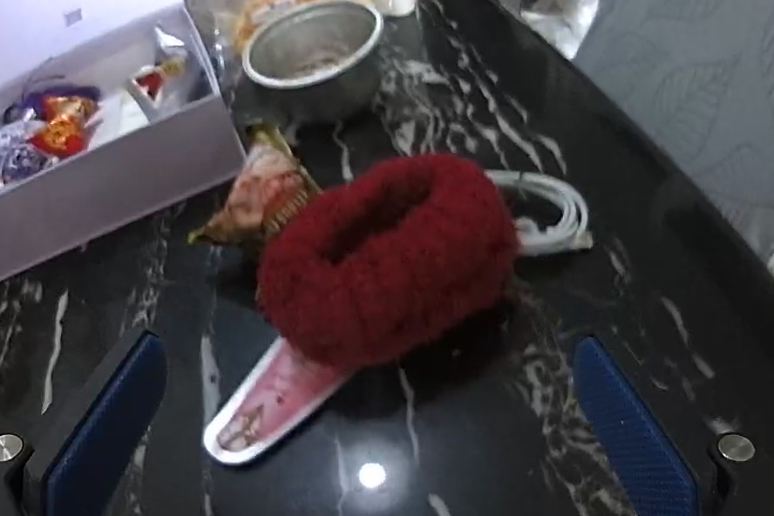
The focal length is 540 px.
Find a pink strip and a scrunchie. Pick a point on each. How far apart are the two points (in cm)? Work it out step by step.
Pink strip: at (274, 409), depth ~ 20.2 cm
Scrunchie: at (387, 261), depth ~ 18.7 cm
Difference across the image ~ 7.9 cm
Depth difference = 20.2 - 18.7 = 1.5 cm
Straight-line distance = sqrt(difference across the image**2 + depth difference**2) = sqrt(7.9**2 + 1.5**2) = 8.0 cm
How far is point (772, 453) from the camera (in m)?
0.143
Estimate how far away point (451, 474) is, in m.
0.174
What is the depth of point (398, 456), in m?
0.184
